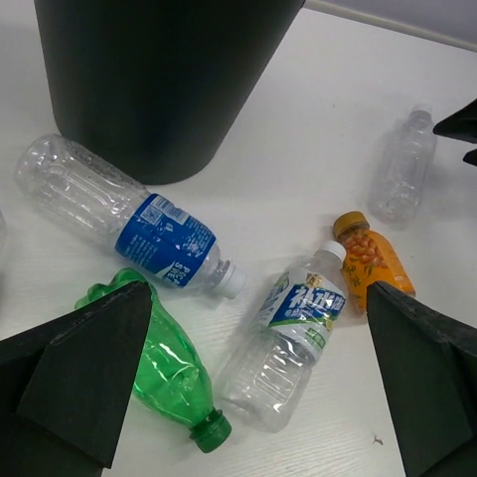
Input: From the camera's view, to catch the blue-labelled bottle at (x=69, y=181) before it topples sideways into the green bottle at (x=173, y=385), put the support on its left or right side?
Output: Right
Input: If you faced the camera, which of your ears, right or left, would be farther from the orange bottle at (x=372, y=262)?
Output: Right
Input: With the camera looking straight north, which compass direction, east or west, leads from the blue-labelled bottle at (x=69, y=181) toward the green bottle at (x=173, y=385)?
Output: East
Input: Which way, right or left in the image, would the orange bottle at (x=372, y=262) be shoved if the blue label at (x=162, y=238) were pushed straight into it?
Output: Right
